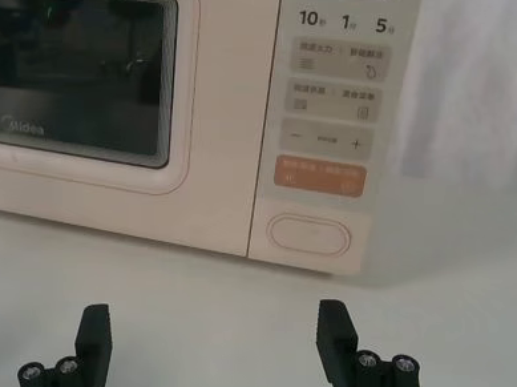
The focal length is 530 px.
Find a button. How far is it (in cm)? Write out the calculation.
Pixel: (291, 233)
Endpoints: (268, 227), (348, 241)
Size in pixels = √((348 − 268)² + (241 − 227)²) = 81 px
True size ≈ 5.5 cm
Depth = focal length × true size / size in pixels = 530 × 5.5 / 81 = 36.0 cm
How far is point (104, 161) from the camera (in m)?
0.388
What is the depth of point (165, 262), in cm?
39.2
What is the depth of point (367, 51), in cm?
31.3
